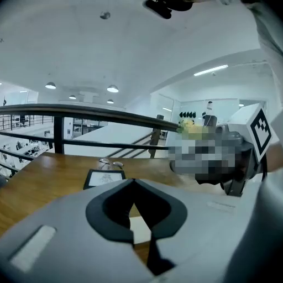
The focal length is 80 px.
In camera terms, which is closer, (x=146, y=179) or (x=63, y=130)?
(x=146, y=179)

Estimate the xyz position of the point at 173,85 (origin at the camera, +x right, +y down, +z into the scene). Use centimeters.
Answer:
(138.8, -230.8, 300.5)

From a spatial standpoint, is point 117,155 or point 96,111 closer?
point 96,111

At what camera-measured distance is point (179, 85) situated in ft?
9.93

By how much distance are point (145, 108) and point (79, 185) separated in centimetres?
365.3

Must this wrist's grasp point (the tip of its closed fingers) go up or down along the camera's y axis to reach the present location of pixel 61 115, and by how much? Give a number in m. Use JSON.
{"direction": "up", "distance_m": 0.203}

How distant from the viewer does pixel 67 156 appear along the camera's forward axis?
13.84 inches

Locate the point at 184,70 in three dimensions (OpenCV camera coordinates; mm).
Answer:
(889, -1376, 1259)

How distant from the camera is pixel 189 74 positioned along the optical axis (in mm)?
1339

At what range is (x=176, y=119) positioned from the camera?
391.5 centimetres

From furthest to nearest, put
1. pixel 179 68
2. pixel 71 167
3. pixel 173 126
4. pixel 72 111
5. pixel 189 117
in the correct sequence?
pixel 189 117 → pixel 179 68 → pixel 173 126 → pixel 72 111 → pixel 71 167

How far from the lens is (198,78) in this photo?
2.30 meters

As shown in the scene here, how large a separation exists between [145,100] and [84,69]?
10.667 feet

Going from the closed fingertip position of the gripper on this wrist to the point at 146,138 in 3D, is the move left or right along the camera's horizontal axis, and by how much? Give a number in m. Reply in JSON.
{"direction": "right", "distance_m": 0.140}

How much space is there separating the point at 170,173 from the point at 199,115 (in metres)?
3.49

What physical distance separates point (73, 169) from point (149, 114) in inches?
126.88

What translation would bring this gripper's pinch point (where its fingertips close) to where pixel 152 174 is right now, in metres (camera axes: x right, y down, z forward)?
(0.062, 0.115, 0.289)

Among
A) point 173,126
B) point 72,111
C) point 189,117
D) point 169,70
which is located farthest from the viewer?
point 189,117

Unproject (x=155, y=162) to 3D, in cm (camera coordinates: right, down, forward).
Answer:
(9.4, 14.1, 54.6)

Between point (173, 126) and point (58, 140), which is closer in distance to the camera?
point (58, 140)

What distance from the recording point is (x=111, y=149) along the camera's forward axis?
1942 millimetres

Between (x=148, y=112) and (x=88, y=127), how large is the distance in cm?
519.9

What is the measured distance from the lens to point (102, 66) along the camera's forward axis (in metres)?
2.60

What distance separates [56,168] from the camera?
24.0 cm

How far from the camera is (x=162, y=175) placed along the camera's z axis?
0.41 metres

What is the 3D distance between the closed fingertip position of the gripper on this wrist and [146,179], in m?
0.28

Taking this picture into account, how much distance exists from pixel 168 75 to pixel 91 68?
337.8cm
